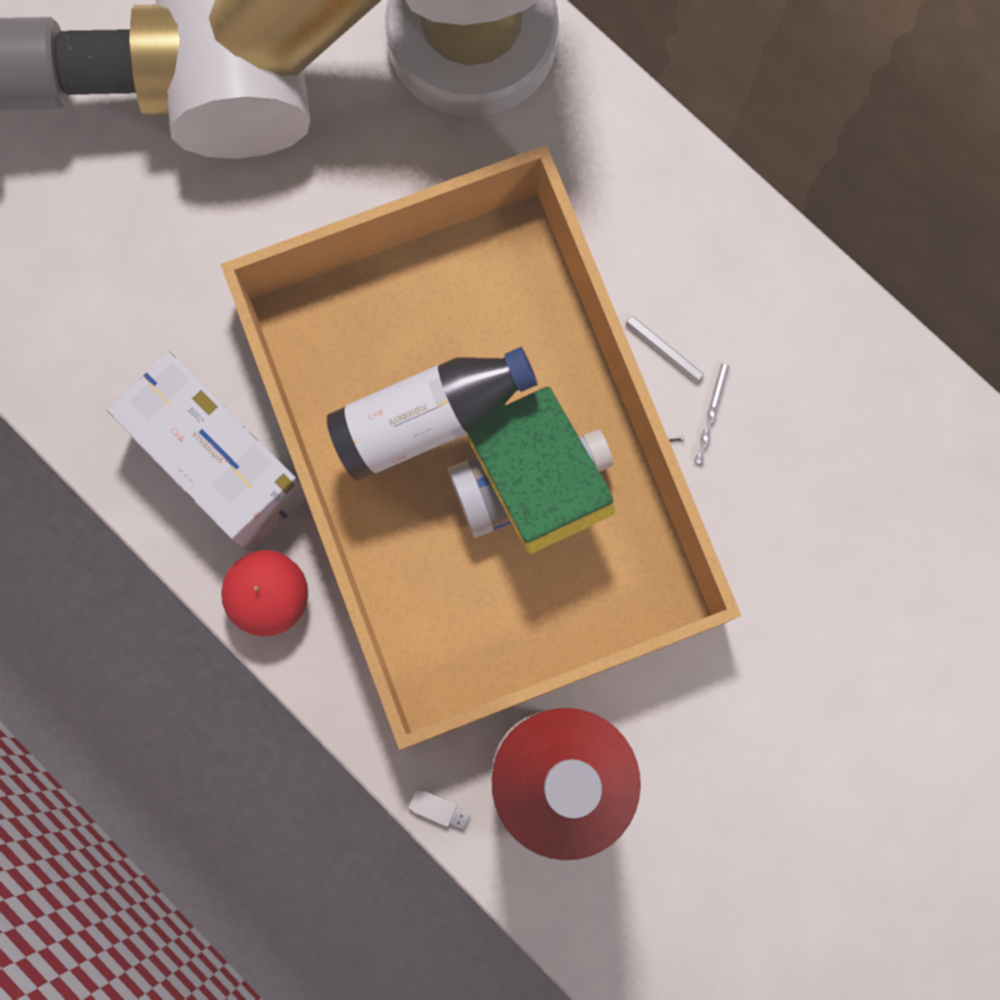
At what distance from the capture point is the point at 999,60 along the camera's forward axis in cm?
101.4

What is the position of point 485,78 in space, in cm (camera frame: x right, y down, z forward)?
(-1.1, -33.3, 109.9)

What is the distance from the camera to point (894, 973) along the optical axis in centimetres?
102.2

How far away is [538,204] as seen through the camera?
1115mm

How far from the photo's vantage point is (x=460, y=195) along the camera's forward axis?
1058mm

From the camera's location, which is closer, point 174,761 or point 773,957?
point 773,957

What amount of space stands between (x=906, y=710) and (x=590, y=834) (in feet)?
1.22

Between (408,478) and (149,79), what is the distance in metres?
0.35

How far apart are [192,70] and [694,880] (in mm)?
702

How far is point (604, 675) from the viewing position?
1057mm

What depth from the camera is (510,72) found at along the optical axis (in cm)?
109.9

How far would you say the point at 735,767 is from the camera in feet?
3.43

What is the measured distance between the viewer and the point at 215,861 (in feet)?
5.51

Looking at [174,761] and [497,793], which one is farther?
[174,761]

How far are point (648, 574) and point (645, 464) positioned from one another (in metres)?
0.09

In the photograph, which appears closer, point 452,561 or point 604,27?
point 452,561

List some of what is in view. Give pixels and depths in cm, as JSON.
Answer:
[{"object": "bottle", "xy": [426, 410], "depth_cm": 97.3}]

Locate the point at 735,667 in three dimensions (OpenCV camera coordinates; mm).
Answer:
(179, 127, 1058)
